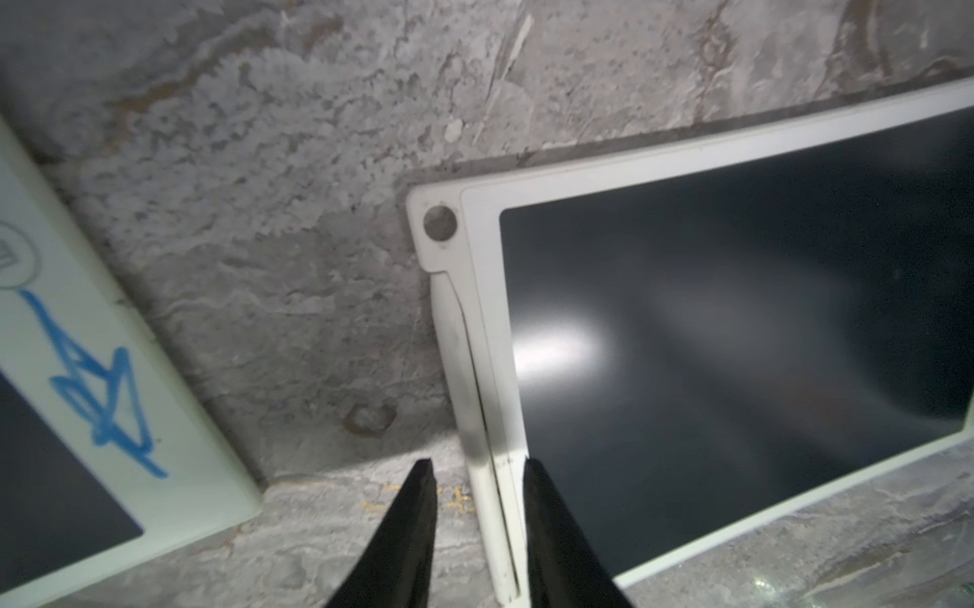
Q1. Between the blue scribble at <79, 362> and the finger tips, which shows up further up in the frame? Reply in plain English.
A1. The blue scribble at <79, 362> is further up in the frame.

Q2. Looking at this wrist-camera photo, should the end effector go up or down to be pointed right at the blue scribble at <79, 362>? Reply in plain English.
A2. For the fingers to point right at the blue scribble at <79, 362>, the wrist-cam view says move up.

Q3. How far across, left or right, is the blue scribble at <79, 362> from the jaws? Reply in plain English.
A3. The arm's lateral step to align the jaws with the blue scribble at <79, 362> is 0.091 m to the left.

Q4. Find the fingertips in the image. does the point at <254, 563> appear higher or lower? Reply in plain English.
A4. In the image, the point at <254, 563> appears lower than the fingertips.

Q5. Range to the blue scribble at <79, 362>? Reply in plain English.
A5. The blue scribble at <79, 362> sits 0.077 m from the camera.

